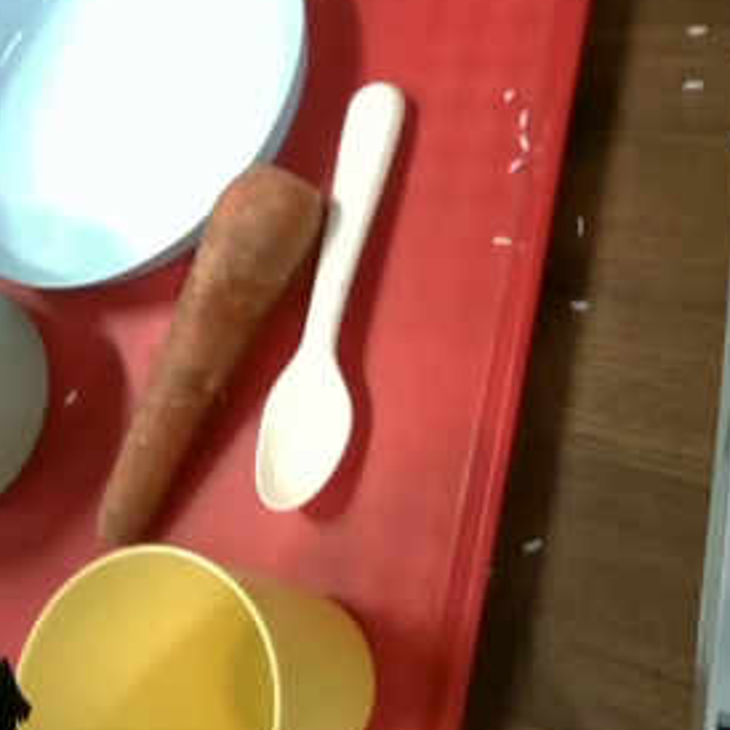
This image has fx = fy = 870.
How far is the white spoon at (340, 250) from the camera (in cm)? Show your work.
Real size ~ 15.6 cm
Opposite edges: (289, 510), (374, 84)
Apparent size = sqrt((374 - 289)**2 + (510 - 84)**2) = 434 px
Distance = focal length * real size / apparent size = 870 * 15.6 / 434 = 31.3 cm
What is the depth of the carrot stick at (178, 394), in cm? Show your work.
Real size ~ 14.3 cm
Opposite edges: (106, 540), (288, 175)
Apparent size = sqrt((288 - 106)**2 + (540 - 175)**2) = 408 px
Distance = focal length * real size / apparent size = 870 * 14.3 / 408 = 30.5 cm
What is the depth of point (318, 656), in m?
0.225
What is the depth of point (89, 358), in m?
0.344
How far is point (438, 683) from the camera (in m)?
0.260
